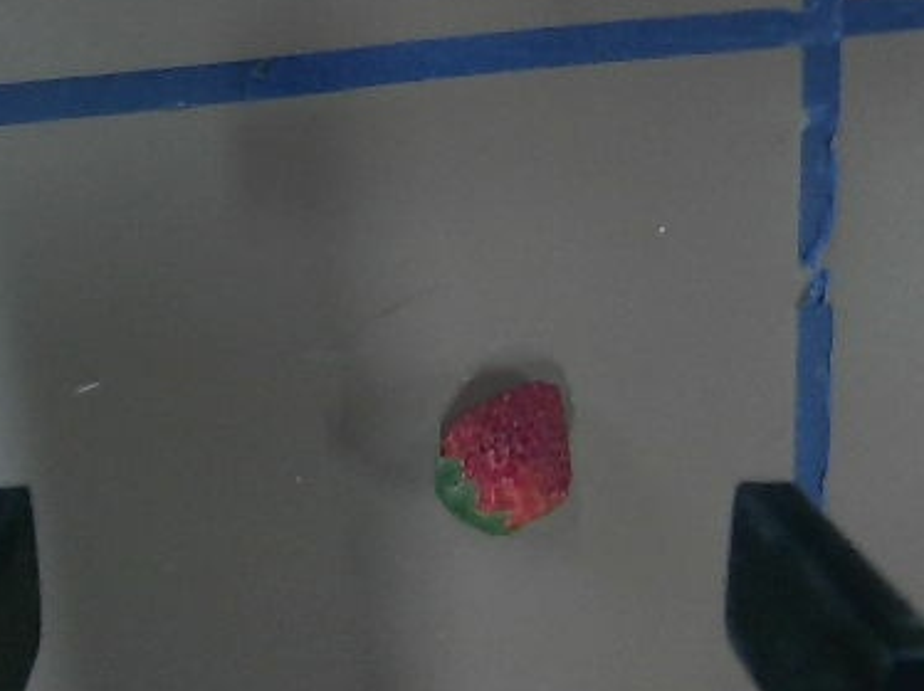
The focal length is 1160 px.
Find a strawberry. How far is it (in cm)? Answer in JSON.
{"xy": [505, 472], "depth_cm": 27.2}
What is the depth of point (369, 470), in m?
0.30
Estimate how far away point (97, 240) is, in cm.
28.1
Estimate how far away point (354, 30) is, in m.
0.27
